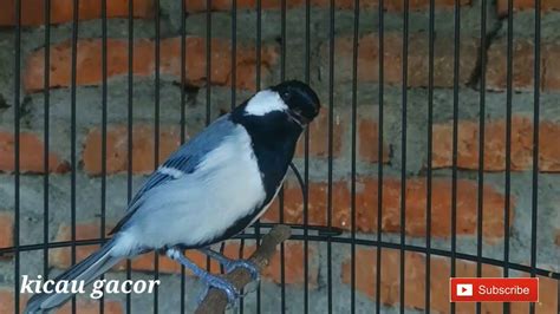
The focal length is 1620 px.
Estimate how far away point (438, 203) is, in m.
1.229
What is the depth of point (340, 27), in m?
1.255
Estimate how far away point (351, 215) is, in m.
1.223
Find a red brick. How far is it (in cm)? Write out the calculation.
Position in the image: (147, 63)
Opposite edges: (26, 65), (274, 60)
Size in pixels = √((274 - 26)² + (65 - 60)²) = 248 px
Actual size ≈ 19.5 cm
Depth = focal length × actual size / size in pixels = 1620 × 19.5 / 248 = 127.4 cm
